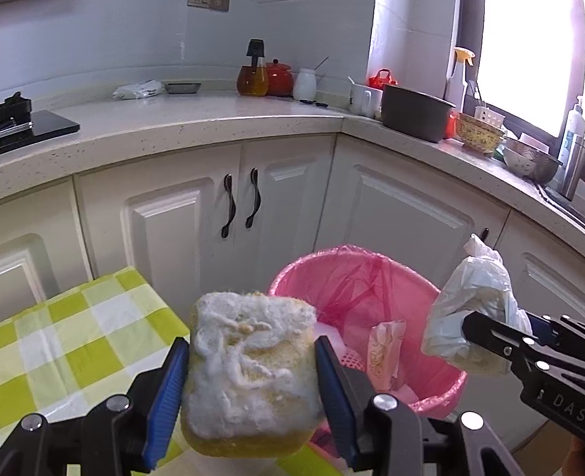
camera-to-speckled countertop at x=204, y=117 distance: 42.9 centimetres
camera-to-sponge at x=251, y=375 distance: 9.7 centimetres
camera-to-surface at x=83, y=239 distance: 36.2 centimetres
camera-to-surface at x=260, y=426 distance: 8.6 centimetres
camera-to-surface at x=99, y=181 distance: 34.7 centimetres
